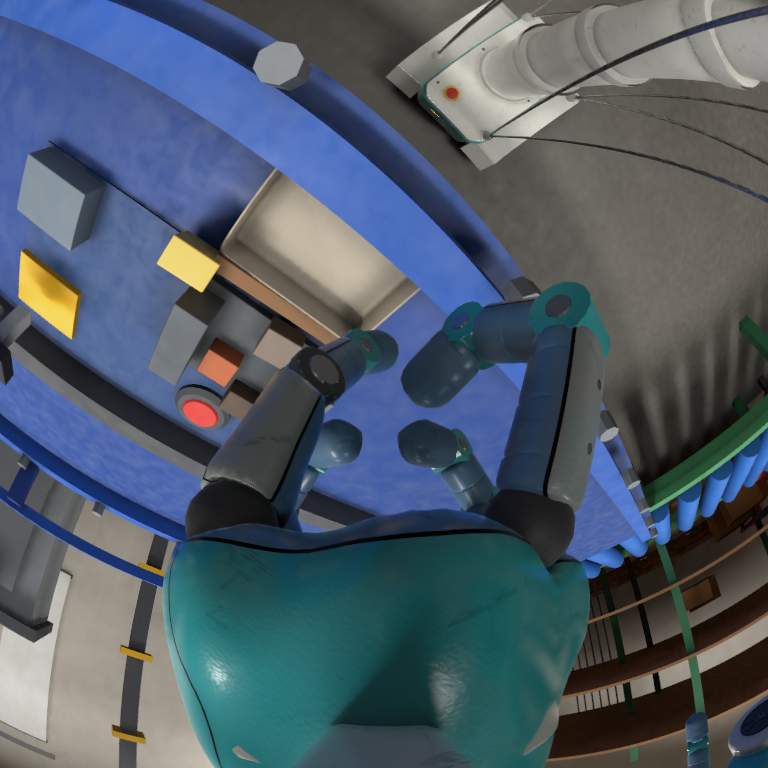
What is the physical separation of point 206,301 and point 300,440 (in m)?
0.373

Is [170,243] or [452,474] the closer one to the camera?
[452,474]

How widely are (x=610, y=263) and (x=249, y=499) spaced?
5.456ft

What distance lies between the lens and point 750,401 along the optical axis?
198.1cm

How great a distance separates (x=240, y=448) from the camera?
0.052 metres

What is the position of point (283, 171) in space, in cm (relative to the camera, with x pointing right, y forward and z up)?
(-9.2, 25.1, 19.4)

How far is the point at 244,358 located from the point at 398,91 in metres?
1.014

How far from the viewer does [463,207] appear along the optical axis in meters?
0.333

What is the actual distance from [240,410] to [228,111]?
40.4 centimetres

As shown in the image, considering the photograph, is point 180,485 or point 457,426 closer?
point 457,426

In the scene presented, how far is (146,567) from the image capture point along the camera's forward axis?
1755 mm

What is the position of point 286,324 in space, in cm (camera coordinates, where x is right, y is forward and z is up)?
(-12.5, 40.8, 7.6)

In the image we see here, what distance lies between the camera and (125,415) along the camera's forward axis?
487 mm

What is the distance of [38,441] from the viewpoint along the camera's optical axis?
25.65 inches

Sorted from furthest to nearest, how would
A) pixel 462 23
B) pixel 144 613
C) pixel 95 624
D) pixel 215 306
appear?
pixel 95 624
pixel 144 613
pixel 462 23
pixel 215 306

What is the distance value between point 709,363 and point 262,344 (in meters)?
2.850

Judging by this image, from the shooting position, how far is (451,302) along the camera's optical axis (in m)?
0.353

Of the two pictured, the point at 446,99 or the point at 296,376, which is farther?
the point at 446,99

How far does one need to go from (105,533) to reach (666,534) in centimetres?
545.7

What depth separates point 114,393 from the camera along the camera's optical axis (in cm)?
48.7

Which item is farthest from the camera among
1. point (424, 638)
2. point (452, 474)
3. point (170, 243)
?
point (170, 243)

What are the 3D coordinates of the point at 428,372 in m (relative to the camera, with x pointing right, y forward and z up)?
(0.011, 0.084, 0.003)

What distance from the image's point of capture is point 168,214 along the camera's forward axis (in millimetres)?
312
